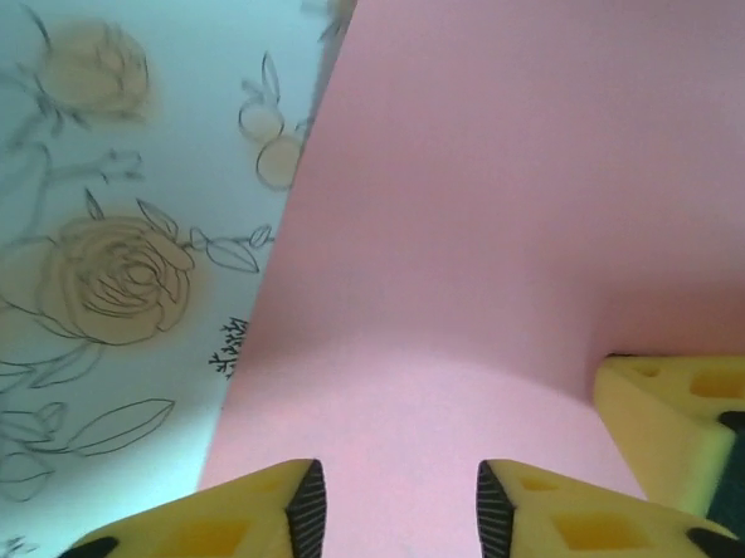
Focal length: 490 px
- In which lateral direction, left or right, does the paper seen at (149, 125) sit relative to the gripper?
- Left for the paper seen at (149, 125).
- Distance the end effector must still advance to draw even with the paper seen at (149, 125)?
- 1.4 in along the approach axis.
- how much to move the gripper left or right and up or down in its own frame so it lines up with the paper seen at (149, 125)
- The gripper should go 2.0 in left and 2.4 in up.
